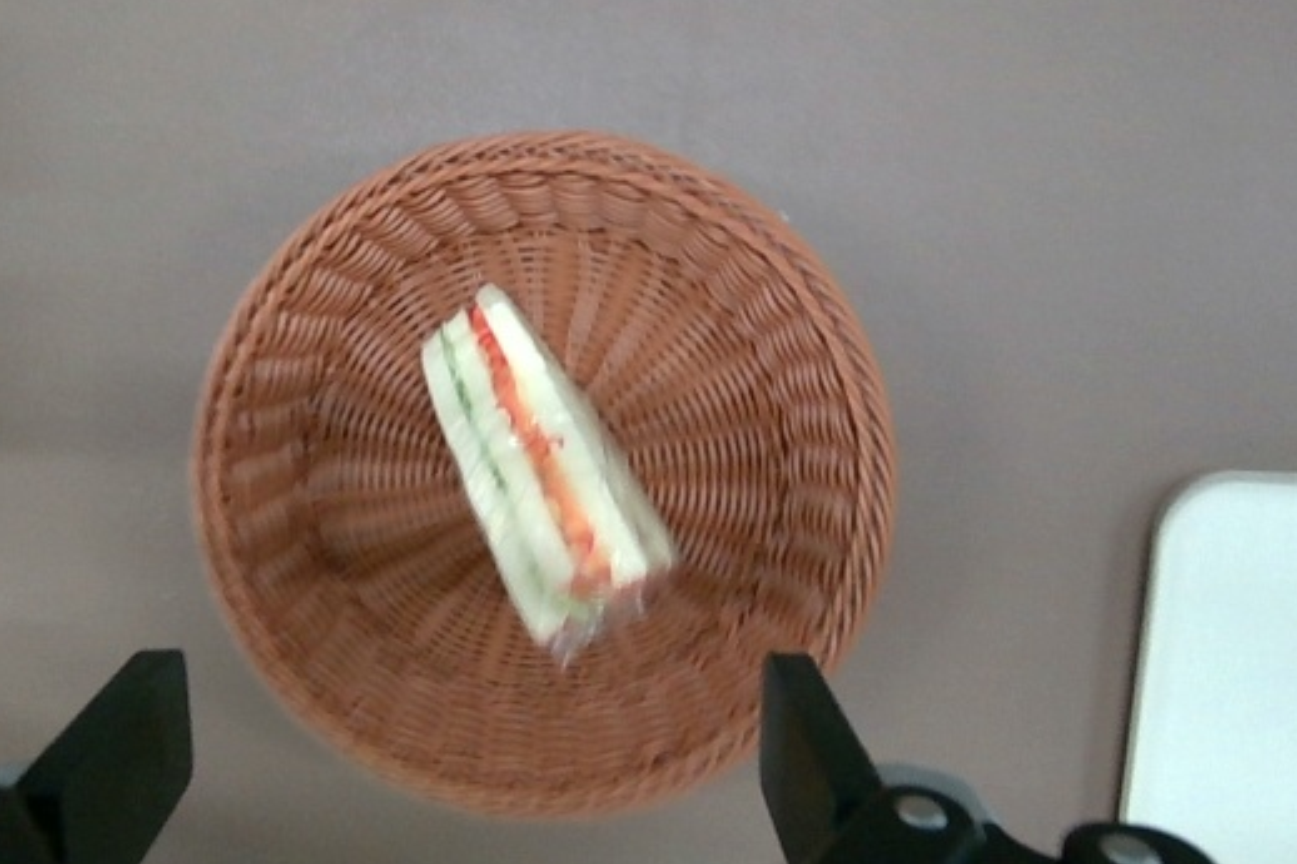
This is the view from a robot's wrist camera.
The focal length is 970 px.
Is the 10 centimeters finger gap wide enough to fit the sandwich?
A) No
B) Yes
B
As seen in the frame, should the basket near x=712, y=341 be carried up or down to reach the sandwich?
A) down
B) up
A
